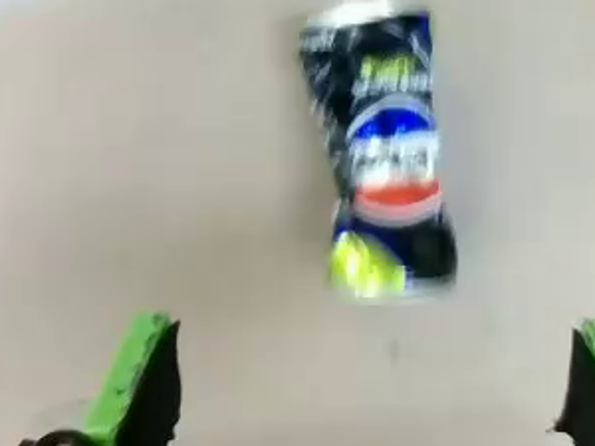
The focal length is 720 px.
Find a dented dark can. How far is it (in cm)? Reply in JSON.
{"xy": [381, 155], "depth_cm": 26.3}
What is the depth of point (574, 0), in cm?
30.5
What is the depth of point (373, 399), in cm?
30.3
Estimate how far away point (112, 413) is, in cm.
10.7
